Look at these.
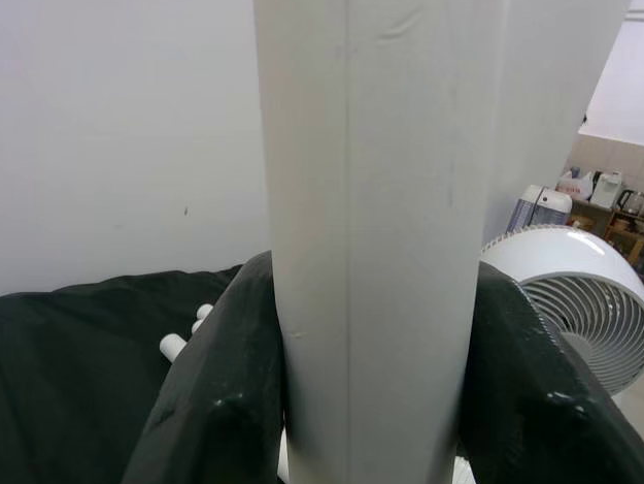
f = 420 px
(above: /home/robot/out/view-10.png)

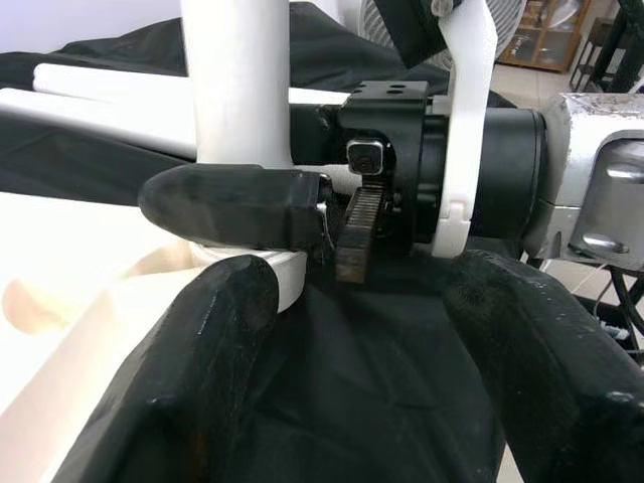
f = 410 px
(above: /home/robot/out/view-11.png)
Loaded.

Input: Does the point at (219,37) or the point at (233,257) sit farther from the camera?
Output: The point at (219,37) is the more distant one.
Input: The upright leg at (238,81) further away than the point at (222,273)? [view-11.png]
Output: yes
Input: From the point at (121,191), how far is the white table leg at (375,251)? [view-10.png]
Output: 0.596 m
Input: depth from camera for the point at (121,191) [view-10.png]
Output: Approximately 0.578 m.
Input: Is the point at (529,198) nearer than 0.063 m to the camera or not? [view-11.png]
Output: no
